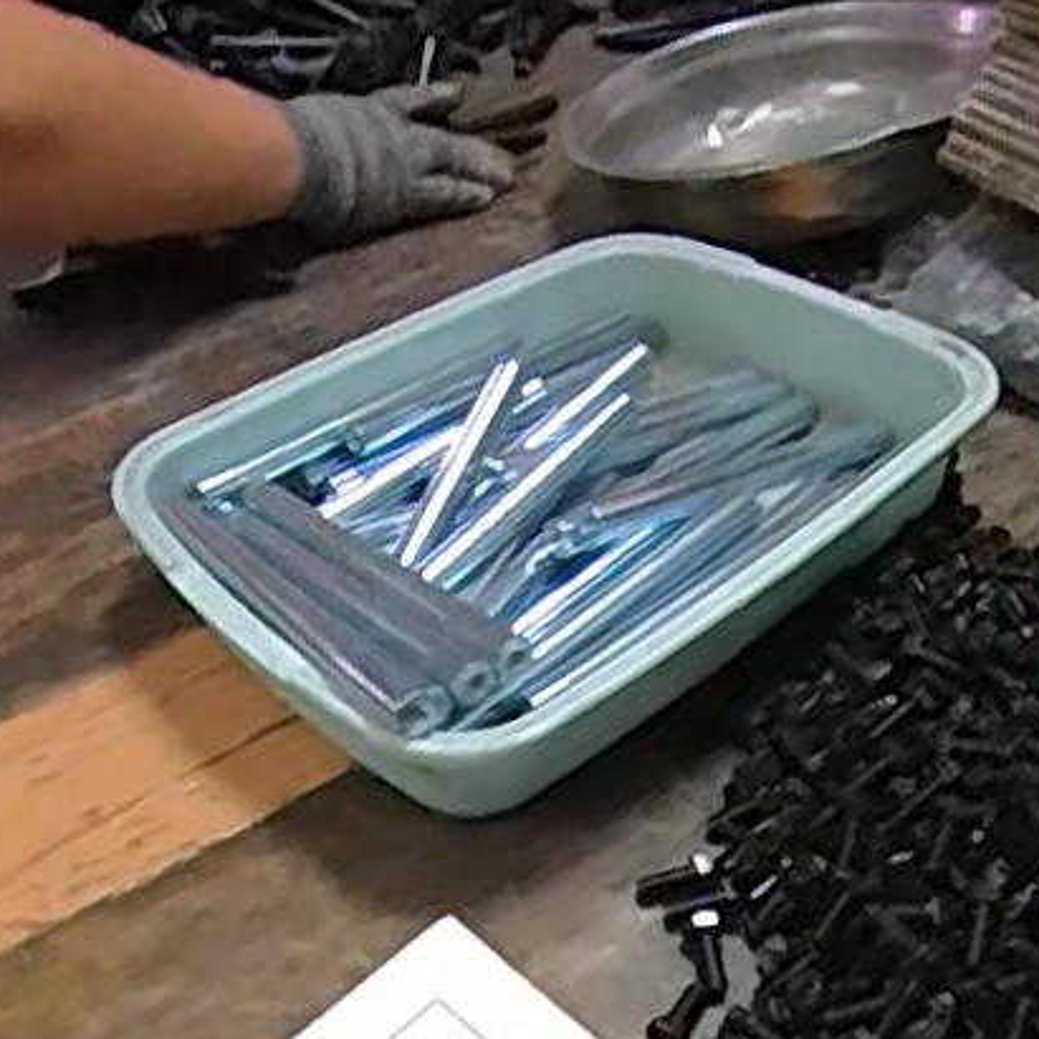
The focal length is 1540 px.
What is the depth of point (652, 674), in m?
0.580
